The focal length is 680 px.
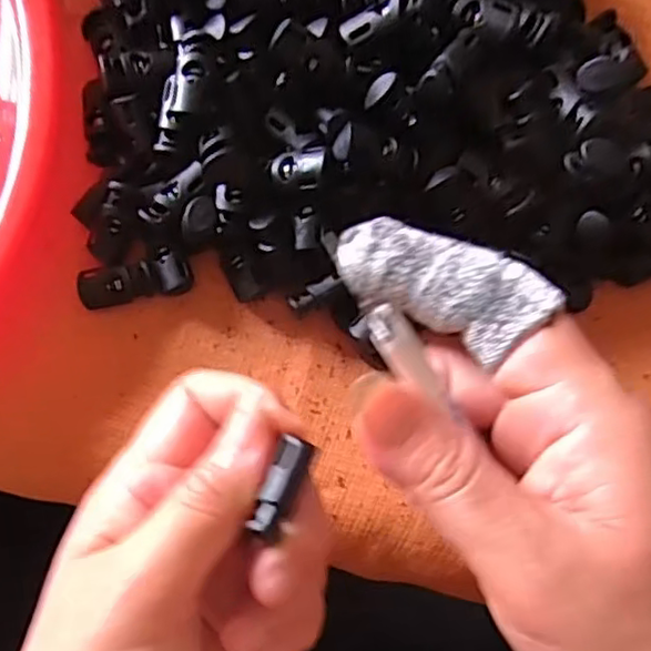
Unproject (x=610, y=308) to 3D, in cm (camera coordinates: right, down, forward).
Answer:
(10.0, -0.1, 27.7)

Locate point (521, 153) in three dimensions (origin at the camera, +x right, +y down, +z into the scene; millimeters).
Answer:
(60, -51, 254)

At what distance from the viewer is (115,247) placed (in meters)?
0.248

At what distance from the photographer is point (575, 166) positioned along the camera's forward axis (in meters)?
0.257

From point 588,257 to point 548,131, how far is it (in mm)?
44

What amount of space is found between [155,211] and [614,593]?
18.1 centimetres

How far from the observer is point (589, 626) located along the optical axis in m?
0.147

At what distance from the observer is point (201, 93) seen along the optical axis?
9.58 inches

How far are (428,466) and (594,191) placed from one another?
0.137m

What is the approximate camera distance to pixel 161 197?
243 millimetres

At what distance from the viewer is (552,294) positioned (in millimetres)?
181

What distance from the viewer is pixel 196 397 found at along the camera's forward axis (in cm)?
18.6

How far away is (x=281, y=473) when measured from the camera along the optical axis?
6.47 inches

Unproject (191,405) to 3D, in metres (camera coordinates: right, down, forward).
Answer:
(-0.039, 0.023, 0.186)

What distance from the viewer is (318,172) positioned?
0.782 ft
